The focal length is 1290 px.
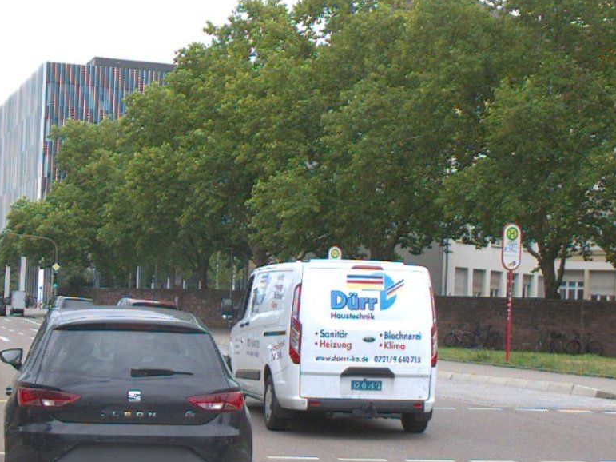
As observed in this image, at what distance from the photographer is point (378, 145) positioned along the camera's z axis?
2203 inches

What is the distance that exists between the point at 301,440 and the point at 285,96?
1892 inches

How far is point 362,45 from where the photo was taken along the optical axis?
208 feet

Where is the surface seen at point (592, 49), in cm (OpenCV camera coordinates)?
(1264, -773, 5974)

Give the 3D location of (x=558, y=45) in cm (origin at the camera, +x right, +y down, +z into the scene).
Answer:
(1032, -735, 5533)

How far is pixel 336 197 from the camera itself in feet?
191

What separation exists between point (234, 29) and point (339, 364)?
6150 cm

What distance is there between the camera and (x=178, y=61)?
7925cm

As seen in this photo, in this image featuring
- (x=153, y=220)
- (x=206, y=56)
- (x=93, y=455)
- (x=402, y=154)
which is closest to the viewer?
(x=93, y=455)

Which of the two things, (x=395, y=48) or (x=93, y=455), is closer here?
(x=93, y=455)

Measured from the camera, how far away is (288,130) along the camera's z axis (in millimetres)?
68881

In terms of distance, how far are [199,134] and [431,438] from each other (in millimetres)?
54593

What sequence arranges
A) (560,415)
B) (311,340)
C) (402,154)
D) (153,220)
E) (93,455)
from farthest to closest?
(153,220) > (402,154) > (560,415) > (311,340) > (93,455)

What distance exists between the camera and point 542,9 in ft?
173

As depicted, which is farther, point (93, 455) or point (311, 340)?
point (311, 340)

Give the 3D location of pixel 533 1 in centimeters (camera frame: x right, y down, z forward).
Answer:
(888, -867, 5299)

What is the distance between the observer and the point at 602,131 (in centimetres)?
5207

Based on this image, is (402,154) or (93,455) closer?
(93,455)

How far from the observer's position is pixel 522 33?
178ft

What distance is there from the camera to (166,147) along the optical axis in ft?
235

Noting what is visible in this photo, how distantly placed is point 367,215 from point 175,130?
14.4 meters

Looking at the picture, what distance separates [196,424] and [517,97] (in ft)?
142

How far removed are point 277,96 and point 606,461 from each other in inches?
1993
